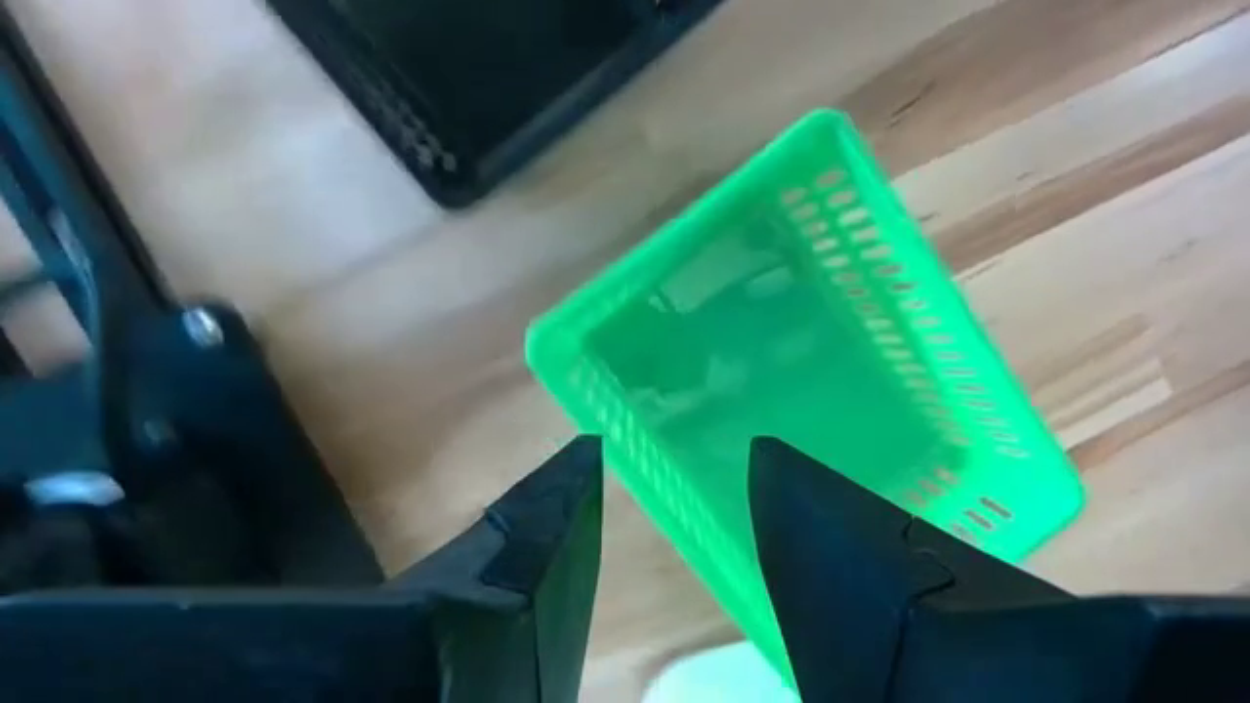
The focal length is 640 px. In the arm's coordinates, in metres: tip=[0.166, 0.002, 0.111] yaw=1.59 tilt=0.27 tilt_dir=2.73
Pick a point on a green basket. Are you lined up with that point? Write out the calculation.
Green basket: pixel (778, 323)
Where the gripper would land: (621, 378)
Error right in the image ≈ 0.057 m
Error up in the image ≈ 0.019 m
Image right, in the arm's axes = (cos(yaw), sin(yaw)) = (cos(1.59), sin(1.59)) = (-0.019, 1.000)
Image up, in the arm's axes = (-sin(yaw), cos(yaw)) = (-1.000, -0.019)
Move = error right * image right + error up * image up = 0.057 * (-0.019, 1.000) + 0.019 * (-1.000, -0.019) = (-0.020, 0.057) m
New position = tip + move = (0.166, 0.002) + (-0.020, 0.057) = (0.146, 0.059) m
Length of the move = sqrt((-0.020)^2 + 0.057^2) = 0.060 m
Lined up (within 0.02 m)? 0.060 >= 0.02, so no
